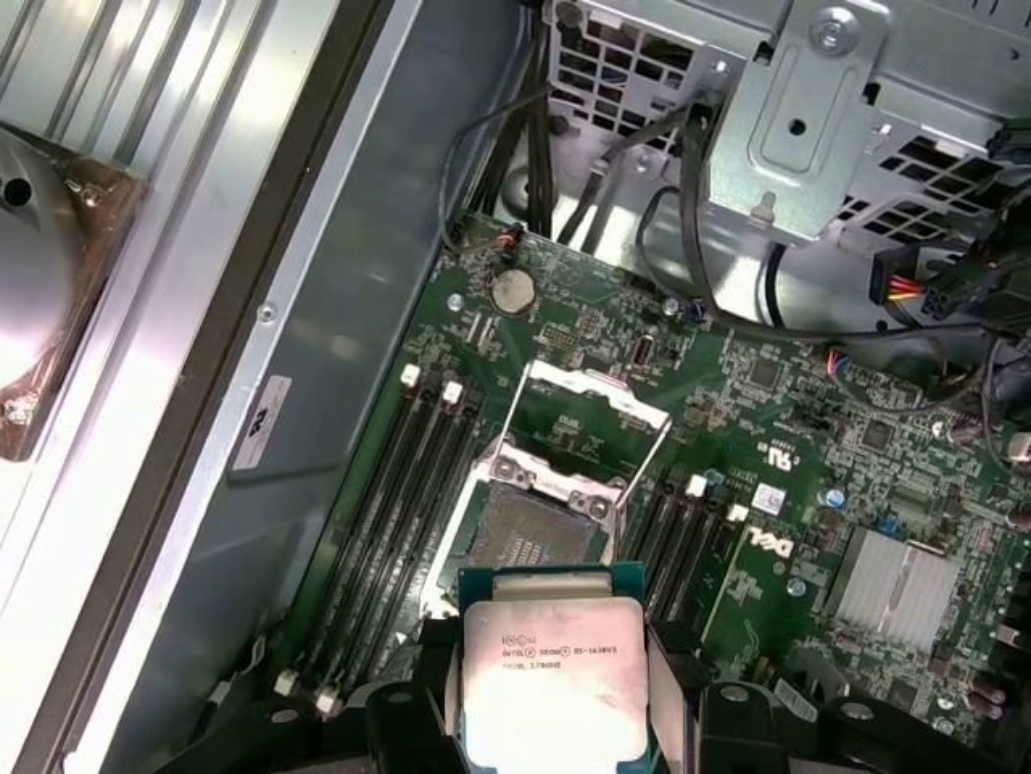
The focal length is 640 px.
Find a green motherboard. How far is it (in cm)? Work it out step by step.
Location: (817, 479)
Opposite edges: (362, 437), (972, 680)
Size in the image = sqrt((972 - 362)^2 + (680 - 437)^2) = 657 px
Real size: about 29.9 cm
Depth = focal length * real size / size in the image = 640 * 29.9 / 657 = 29.1 cm
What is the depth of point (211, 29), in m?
0.334
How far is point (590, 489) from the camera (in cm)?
28.4
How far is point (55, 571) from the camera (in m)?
0.324
